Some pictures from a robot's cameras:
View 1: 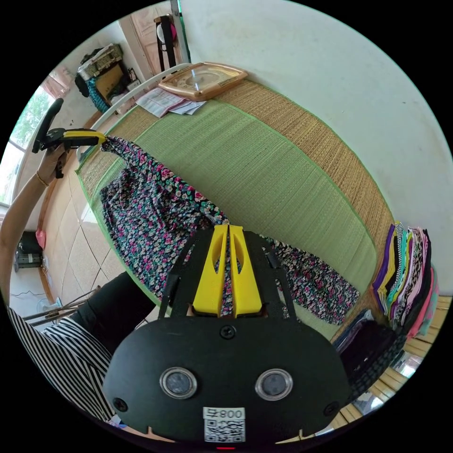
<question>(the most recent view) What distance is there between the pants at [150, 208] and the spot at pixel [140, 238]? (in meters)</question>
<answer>approx 0.132 meters</answer>
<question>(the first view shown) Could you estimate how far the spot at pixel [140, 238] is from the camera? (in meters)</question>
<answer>Estimated at 0.485 meters.</answer>
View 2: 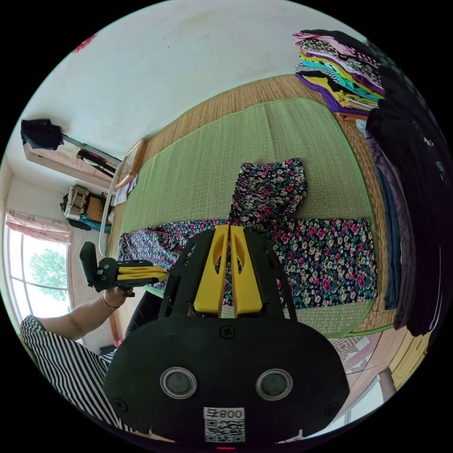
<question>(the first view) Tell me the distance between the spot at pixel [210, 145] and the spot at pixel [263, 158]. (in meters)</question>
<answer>My estimate is 0.241 meters.</answer>
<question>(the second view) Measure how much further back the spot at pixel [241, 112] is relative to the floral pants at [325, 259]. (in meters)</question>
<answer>Looks like 0.239 meters.</answer>
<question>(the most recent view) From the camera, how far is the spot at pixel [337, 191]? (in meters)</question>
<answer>Close to 0.305 meters.</answer>
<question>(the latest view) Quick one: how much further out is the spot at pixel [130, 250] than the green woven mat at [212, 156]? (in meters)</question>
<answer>Looks like 0.189 meters.</answer>
